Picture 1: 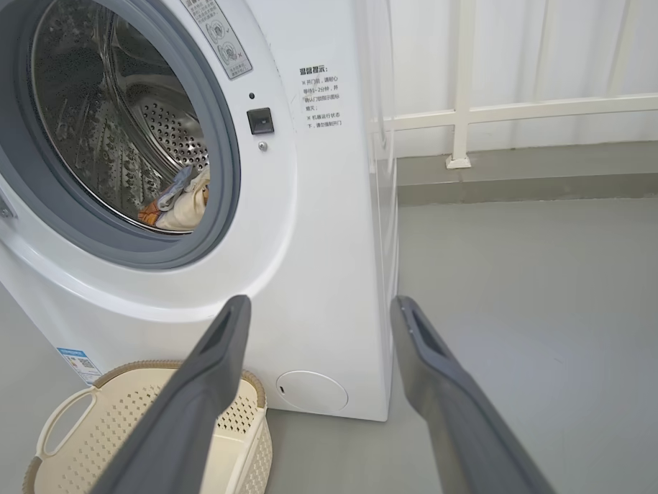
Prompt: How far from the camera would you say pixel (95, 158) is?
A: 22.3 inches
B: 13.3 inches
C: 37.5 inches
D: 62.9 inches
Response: A

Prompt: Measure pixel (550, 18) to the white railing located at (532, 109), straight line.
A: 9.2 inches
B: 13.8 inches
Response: A

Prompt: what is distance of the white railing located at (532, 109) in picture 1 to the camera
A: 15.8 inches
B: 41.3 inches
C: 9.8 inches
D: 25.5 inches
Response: B

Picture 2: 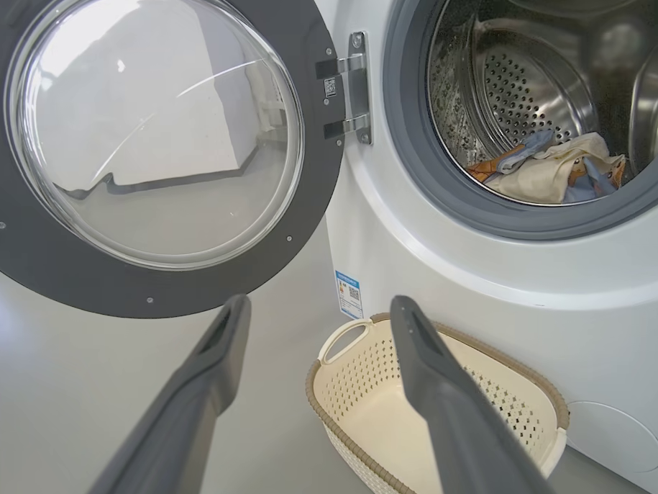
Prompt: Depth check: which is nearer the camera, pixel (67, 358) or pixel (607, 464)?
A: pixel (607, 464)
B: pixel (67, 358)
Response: A

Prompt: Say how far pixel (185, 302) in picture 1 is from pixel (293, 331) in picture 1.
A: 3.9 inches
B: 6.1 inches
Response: B

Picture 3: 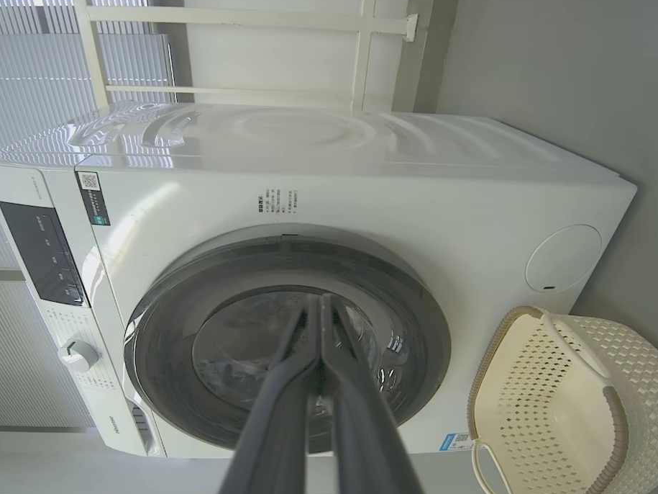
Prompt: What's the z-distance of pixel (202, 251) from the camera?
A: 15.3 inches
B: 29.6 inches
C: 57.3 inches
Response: A

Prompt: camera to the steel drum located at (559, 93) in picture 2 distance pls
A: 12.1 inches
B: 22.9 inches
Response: B

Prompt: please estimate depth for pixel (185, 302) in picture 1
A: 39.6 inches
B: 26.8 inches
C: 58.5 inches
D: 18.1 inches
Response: D

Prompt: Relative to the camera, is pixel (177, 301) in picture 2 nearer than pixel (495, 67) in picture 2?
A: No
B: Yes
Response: B

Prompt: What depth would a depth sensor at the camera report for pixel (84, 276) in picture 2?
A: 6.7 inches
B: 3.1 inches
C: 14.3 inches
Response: C

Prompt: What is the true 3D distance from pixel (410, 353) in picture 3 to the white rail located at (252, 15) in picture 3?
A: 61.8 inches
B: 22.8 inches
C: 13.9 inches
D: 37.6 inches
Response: D

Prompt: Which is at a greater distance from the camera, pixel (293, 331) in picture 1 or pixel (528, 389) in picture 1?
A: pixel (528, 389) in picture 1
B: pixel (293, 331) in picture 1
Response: A

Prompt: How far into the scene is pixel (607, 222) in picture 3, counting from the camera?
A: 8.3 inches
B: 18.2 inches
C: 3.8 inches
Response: B

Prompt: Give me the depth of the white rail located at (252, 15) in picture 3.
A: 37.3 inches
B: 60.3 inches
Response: A

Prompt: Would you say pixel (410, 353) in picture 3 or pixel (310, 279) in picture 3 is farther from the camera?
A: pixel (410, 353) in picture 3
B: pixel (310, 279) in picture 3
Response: A

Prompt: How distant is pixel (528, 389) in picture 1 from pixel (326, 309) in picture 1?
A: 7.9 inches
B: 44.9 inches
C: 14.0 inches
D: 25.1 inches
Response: C

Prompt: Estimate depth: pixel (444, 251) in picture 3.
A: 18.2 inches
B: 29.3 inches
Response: A

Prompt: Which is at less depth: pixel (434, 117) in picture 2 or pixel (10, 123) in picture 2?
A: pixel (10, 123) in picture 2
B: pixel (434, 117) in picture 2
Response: A

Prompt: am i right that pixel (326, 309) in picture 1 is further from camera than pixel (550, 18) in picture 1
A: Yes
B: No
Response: B

